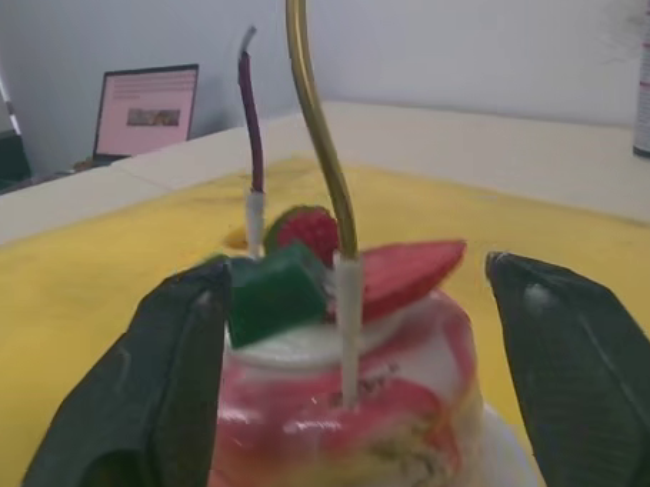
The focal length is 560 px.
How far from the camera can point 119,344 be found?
0.071 m

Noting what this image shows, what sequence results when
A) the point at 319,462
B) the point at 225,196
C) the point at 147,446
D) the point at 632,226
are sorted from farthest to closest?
the point at 225,196, the point at 632,226, the point at 319,462, the point at 147,446

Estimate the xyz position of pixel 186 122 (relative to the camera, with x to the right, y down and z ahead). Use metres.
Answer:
(-0.288, -0.253, 1.154)

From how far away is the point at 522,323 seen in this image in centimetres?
8.6

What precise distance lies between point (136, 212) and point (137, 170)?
6.47 inches

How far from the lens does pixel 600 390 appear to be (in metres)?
0.065

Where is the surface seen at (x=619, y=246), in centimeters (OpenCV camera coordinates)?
(16.8, 0.1, 32.3)

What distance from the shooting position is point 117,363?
6.7 centimetres

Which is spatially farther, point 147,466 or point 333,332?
point 333,332

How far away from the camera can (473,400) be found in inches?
5.14

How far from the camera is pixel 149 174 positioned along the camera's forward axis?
0.573m

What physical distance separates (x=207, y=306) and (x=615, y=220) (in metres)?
0.342

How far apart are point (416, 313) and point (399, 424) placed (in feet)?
0.080

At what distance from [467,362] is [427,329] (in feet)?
0.040

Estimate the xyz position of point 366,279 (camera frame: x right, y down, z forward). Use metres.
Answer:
(0.009, 0.007, 0.119)

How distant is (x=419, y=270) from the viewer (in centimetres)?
12.3

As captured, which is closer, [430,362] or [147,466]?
[147,466]

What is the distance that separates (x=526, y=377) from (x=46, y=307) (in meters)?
0.283

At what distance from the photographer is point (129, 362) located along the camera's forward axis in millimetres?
67

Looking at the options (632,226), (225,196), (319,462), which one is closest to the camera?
(319,462)

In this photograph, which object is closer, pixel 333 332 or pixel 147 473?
pixel 147 473

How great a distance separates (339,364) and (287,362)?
1.0cm

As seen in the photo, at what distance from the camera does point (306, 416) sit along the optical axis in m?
0.105
